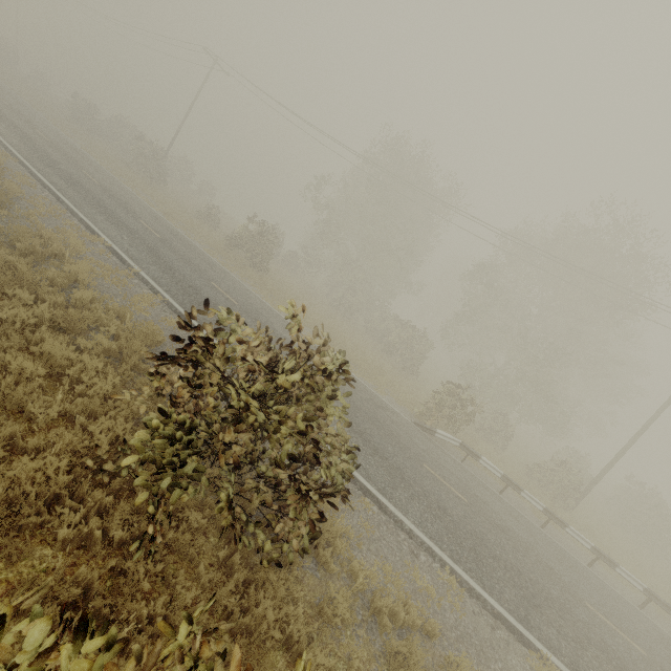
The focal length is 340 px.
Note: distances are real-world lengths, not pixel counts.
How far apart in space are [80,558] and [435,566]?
23.1 feet

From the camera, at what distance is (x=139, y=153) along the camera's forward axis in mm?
29000

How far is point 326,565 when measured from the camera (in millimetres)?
5902

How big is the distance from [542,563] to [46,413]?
13.6 metres

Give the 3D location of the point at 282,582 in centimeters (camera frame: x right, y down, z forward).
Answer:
(-74, 343, 466)

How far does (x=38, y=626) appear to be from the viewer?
3.88 feet

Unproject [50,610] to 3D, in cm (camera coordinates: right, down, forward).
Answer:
(-279, 270, 329)

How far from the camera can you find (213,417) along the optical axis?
16.7ft

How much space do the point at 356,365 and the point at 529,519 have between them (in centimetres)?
1043

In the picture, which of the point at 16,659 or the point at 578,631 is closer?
the point at 16,659

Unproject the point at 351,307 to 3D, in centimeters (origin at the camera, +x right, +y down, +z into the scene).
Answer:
(141, -241, 2905)

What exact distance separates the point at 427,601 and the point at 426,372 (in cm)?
2465

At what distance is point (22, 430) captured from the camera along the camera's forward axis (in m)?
5.05

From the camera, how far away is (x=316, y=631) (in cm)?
488

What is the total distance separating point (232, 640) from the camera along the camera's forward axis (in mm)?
4344

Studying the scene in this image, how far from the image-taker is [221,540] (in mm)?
5312

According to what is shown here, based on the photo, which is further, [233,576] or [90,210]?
[90,210]

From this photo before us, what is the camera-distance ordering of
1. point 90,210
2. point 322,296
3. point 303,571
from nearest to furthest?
point 303,571 < point 90,210 < point 322,296

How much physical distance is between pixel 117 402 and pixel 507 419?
21.2 metres

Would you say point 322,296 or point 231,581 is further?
point 322,296

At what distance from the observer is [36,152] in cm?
1667

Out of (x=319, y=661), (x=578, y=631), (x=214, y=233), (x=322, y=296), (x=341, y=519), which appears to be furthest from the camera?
(x=322, y=296)

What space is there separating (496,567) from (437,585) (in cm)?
266
